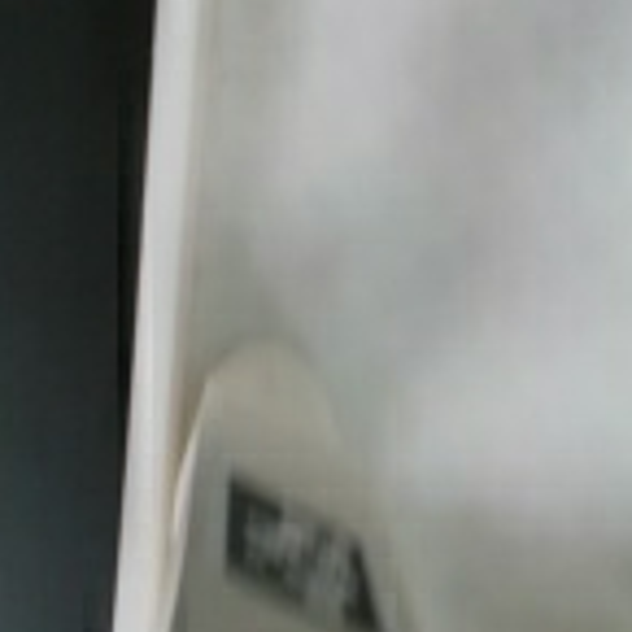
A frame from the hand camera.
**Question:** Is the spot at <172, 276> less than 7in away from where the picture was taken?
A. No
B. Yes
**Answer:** B.

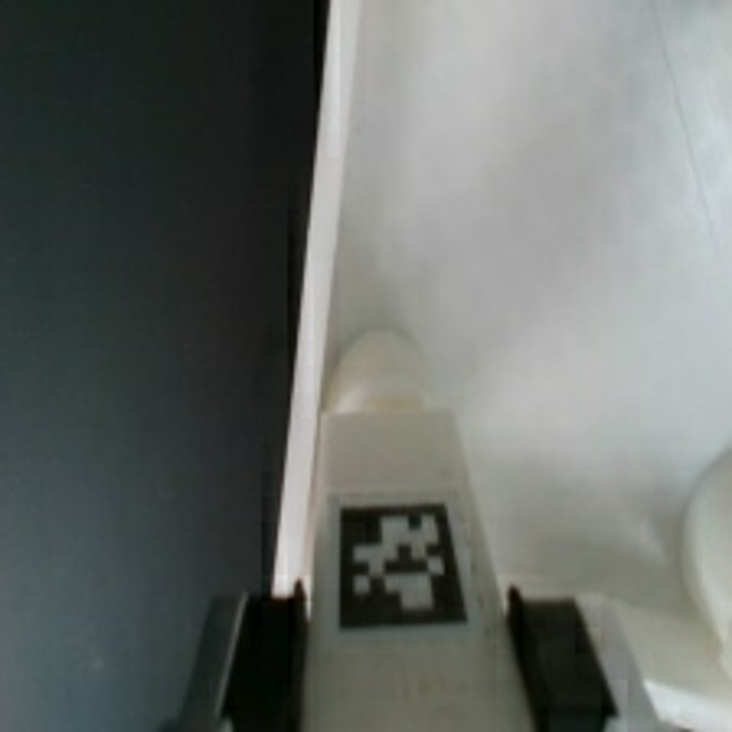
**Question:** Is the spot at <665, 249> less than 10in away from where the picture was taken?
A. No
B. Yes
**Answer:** B.

